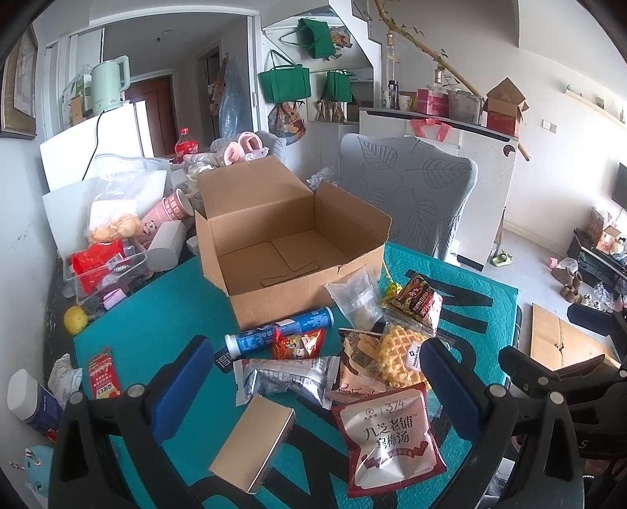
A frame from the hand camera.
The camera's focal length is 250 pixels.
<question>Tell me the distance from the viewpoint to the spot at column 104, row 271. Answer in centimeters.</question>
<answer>roughly 37.6 cm</answer>
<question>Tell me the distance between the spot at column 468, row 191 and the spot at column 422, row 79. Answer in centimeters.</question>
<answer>roughly 166.4 cm</answer>
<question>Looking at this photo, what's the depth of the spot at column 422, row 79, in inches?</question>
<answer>roughly 58.7 in</answer>
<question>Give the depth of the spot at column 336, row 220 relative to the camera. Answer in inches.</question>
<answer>roughly 18.8 in</answer>
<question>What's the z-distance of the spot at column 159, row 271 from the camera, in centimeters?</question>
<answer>roughly 47.5 cm</answer>
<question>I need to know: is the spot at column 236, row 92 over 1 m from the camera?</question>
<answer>yes</answer>
